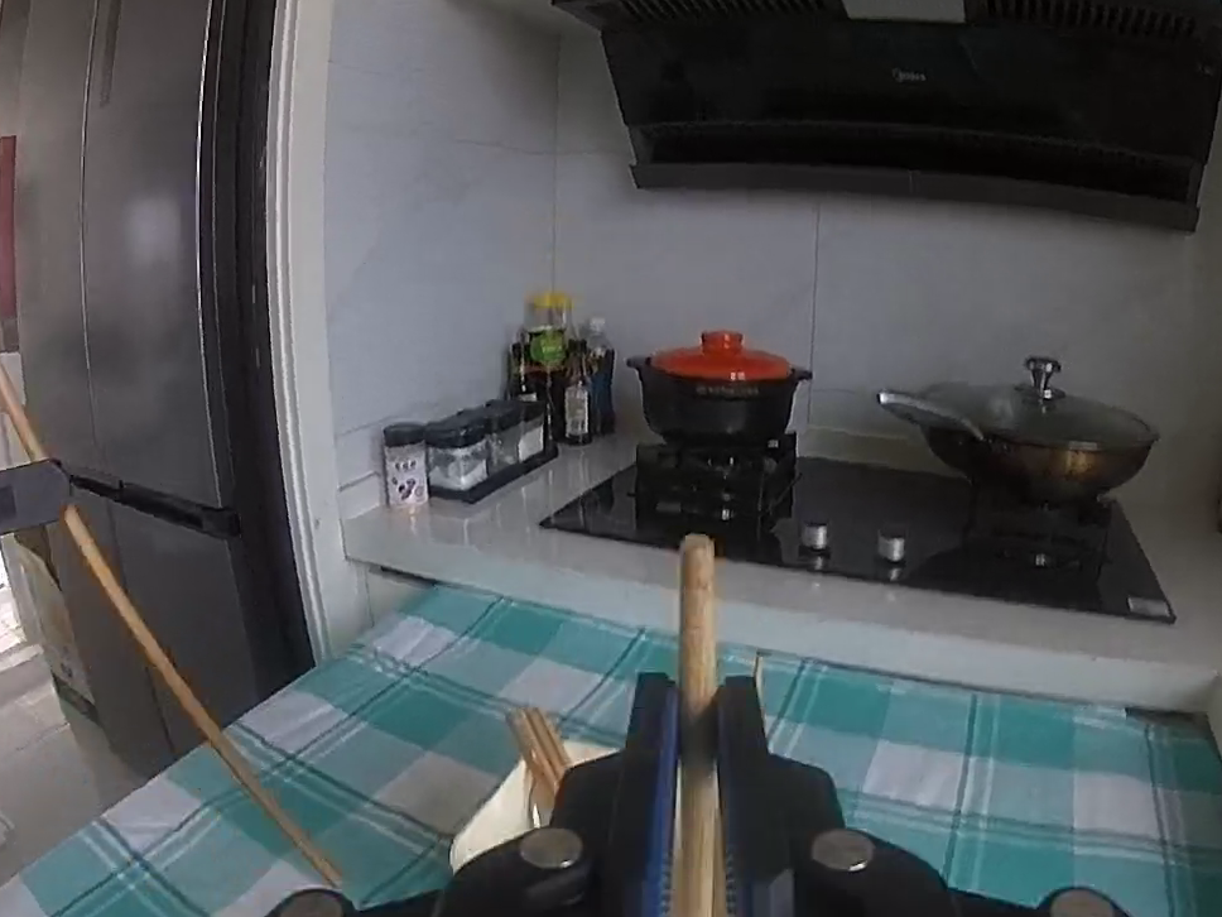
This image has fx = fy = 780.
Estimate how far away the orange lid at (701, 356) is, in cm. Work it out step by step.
Physical size ~ 17.3 cm
Edges: (653, 356), (780, 356)
Size in the image = 780 - 653 = 127 px
Depth = focal length * physical size / size in the image = 780 * 17.3 / 127 = 106.3 cm
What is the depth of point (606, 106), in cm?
125.9
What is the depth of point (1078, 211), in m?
0.983
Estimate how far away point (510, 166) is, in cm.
118.0
